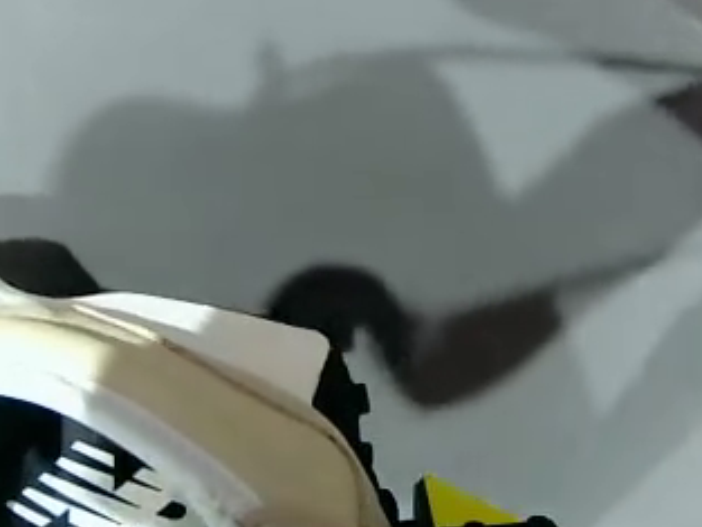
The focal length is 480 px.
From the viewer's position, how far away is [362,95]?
24.7cm

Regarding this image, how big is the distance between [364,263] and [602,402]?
0.184m

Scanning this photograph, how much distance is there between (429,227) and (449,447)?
0.416 ft

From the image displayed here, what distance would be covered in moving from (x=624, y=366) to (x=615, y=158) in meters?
0.141

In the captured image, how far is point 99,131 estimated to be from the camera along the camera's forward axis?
226 mm

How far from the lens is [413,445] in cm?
25.3

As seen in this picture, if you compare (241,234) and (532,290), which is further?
(532,290)

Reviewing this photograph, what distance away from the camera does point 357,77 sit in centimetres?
24.7

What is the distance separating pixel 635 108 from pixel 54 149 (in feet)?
1.199

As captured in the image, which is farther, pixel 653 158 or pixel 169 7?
pixel 653 158

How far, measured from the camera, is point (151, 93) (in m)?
0.230

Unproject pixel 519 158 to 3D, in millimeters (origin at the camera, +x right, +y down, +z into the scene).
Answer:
(97, -63, 261)

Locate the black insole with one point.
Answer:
(86, 496)

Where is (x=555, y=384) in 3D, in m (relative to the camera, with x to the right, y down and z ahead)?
(0.125, 0.074, 0.266)

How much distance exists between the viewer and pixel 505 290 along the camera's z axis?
260 millimetres

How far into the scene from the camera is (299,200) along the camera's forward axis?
0.243 m

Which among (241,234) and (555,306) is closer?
(241,234)

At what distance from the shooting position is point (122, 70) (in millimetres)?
227
